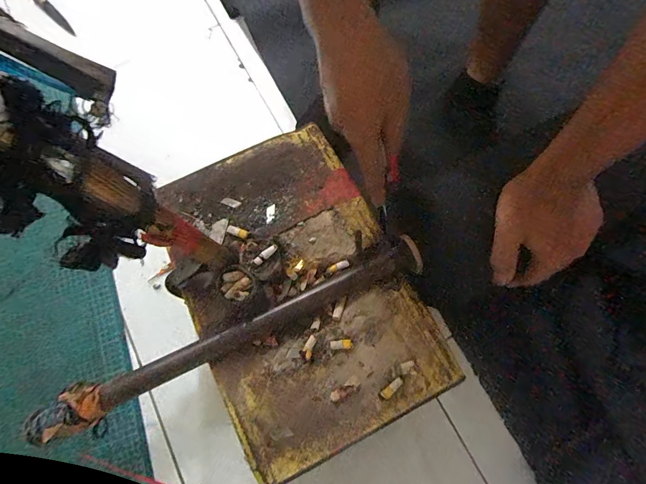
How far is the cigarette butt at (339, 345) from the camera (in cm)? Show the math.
Endpoints: (329, 345), (352, 344)
True size ≈ 2.4 cm
Apparent size = √((352 - 329)² + (345 - 344)²) = 23 px
Focal length ≈ 370 px
Depth = focal length · true size / apparent size = 370 · 2.4 / 23 = 38.6 cm
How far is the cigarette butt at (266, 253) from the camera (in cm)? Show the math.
Endpoints: (254, 264), (276, 245)
True size ≈ 3.1 cm
Apparent size = √((276 - 254)² + (264 - 245)²) = 29 px
Depth = focal length · true size / apparent size = 370 · 3.1 / 29 = 39.6 cm
